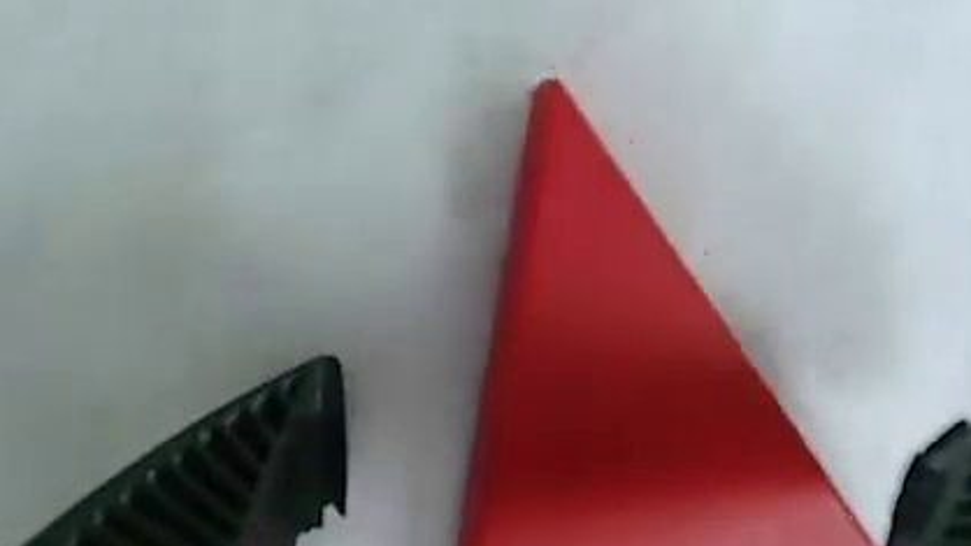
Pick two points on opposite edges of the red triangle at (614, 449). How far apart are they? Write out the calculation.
Physical size ≈ 5.0 cm
Endpoints: (480, 428), (831, 484)
Size in pixels = sqrt((831 - 480)^2 + (484 - 428)^2) = 355 px
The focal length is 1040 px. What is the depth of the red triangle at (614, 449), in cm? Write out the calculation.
Distance = focal length * physical size / size in pixels = 1040 * 5.0 / 355 = 14.6 cm
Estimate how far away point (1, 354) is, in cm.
13.3
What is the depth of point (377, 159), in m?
0.137
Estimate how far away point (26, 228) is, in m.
0.132
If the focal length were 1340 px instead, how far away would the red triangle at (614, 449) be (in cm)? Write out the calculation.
Distance = focal length * physical size / size in pixels = 1340 * 5.0 / 355 = 18.9 cm
